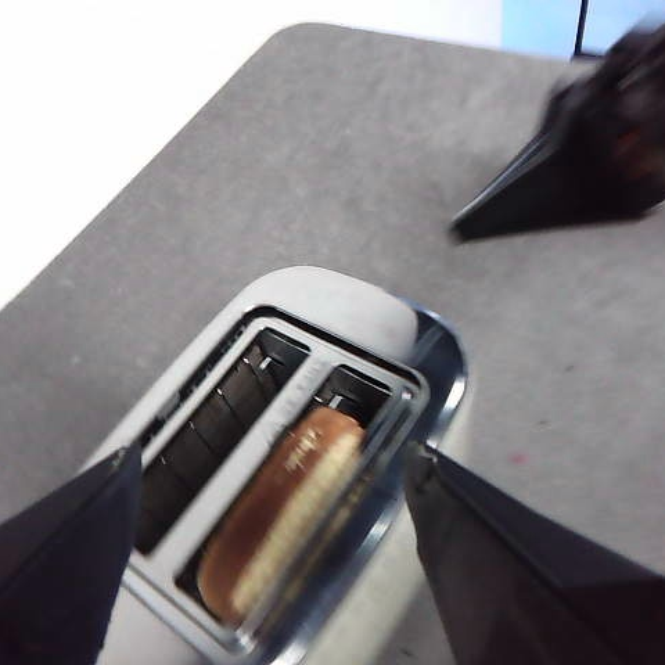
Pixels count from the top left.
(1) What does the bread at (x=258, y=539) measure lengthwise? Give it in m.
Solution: 0.109 m
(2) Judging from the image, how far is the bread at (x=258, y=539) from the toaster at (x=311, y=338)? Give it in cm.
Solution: 12.0 cm
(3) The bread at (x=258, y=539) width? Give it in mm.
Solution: 36 mm
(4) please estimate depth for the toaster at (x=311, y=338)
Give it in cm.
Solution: 35.9 cm
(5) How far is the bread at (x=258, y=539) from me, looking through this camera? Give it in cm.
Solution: 28.6 cm
